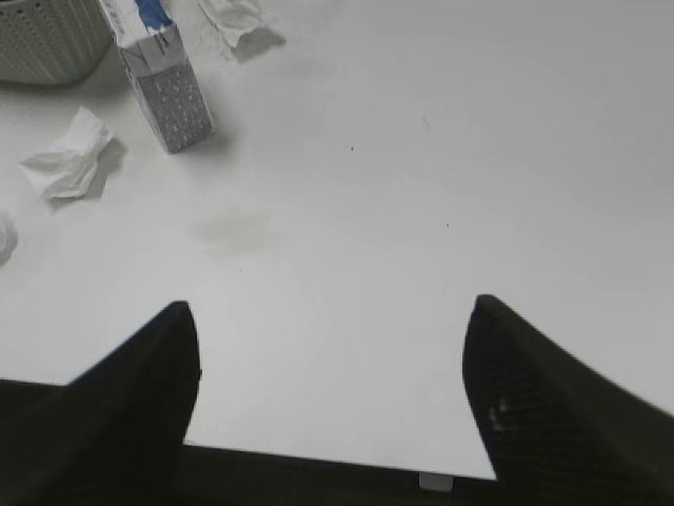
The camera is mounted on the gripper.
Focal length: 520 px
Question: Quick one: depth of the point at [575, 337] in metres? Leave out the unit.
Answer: 0.324

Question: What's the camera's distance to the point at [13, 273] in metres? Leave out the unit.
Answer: 0.355

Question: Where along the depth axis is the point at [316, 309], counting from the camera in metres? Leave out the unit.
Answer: 0.337

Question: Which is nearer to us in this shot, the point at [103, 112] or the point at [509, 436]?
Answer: point at [509, 436]

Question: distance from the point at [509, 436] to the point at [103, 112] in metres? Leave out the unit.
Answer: 0.407

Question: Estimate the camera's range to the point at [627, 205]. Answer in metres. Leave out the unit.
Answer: 0.364

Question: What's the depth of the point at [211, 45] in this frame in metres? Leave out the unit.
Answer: 0.440

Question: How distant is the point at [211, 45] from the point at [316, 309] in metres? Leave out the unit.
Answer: 0.251

